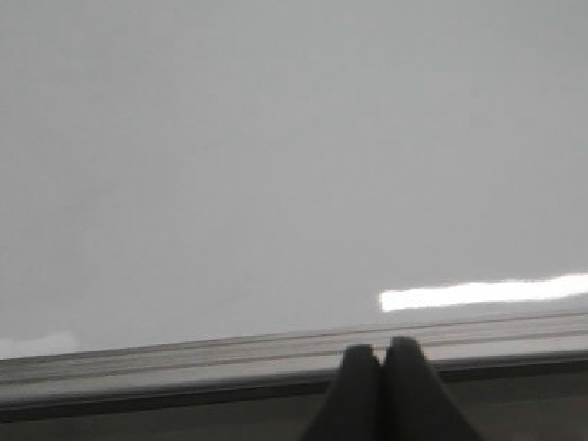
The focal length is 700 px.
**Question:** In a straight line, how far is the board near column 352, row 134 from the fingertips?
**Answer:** about 20.3 centimeters

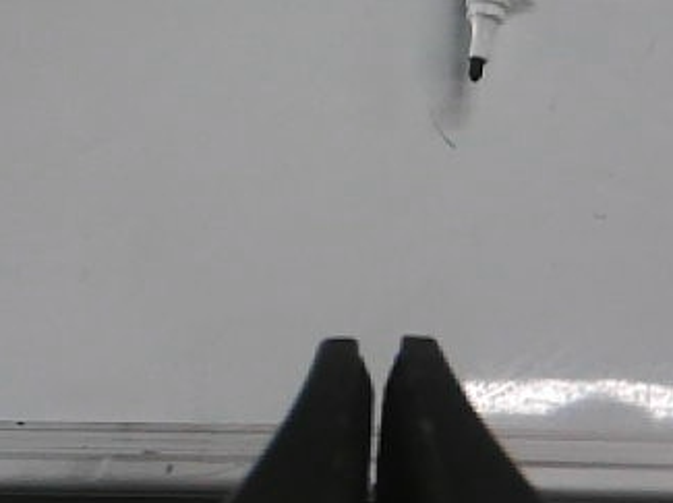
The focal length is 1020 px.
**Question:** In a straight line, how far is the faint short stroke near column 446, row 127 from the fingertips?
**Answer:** about 23.3 centimeters

